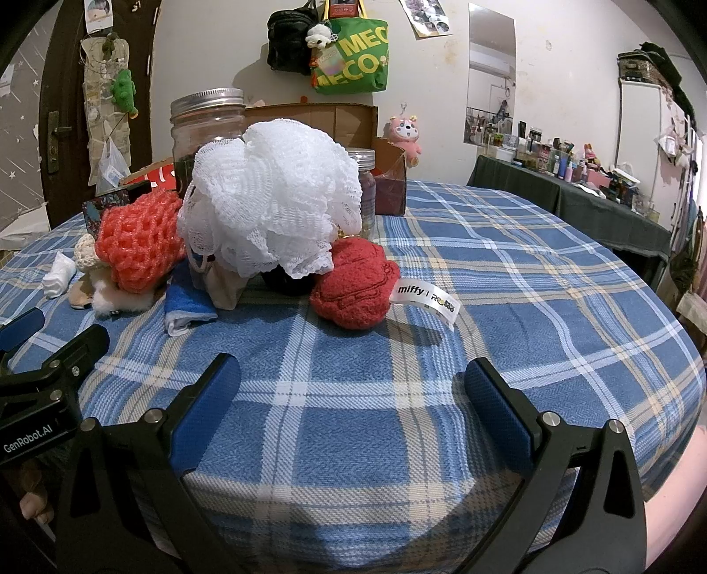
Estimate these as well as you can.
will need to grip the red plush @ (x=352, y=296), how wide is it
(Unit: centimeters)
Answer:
3.0
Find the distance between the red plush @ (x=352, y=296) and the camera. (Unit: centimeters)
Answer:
12.0
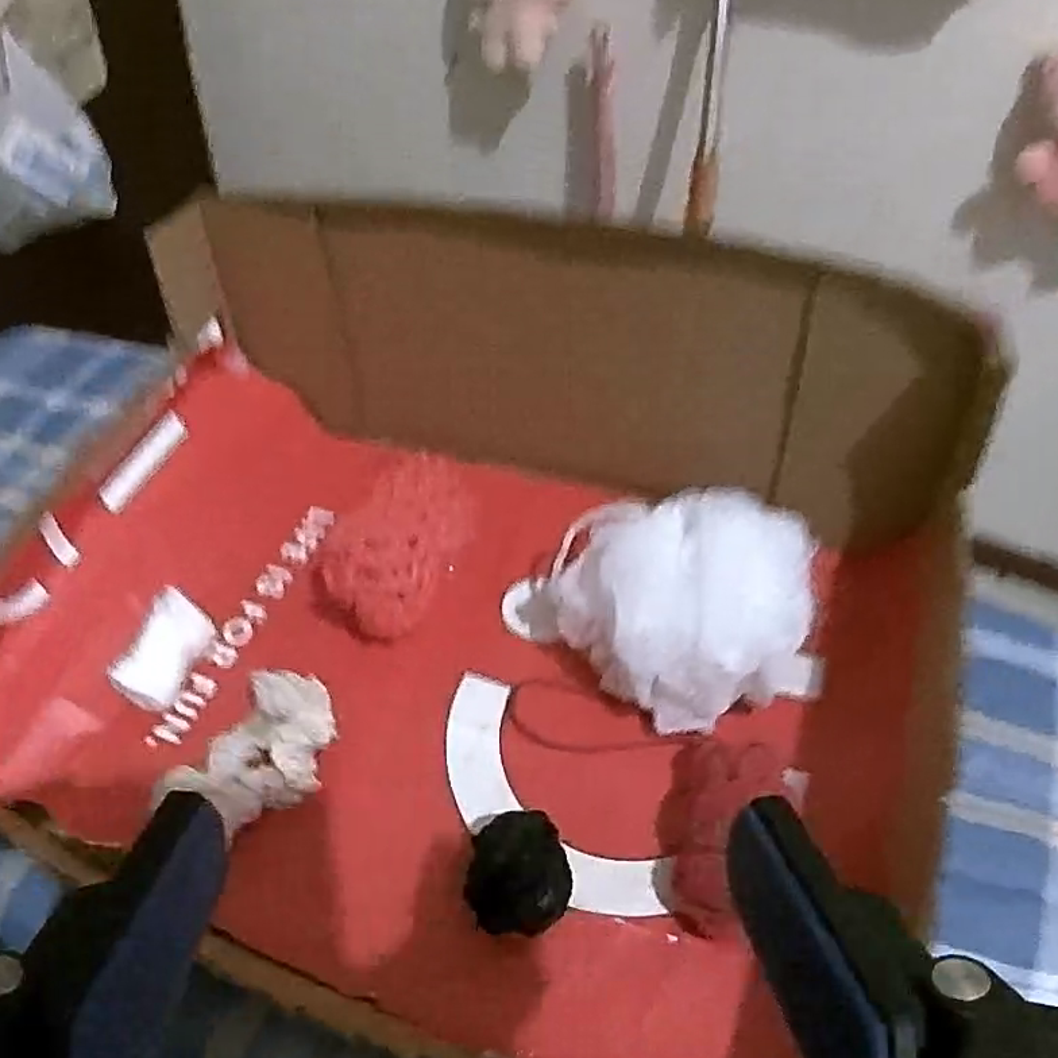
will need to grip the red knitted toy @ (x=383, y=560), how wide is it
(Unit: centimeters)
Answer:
4.4
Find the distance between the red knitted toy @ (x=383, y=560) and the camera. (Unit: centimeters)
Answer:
30.6
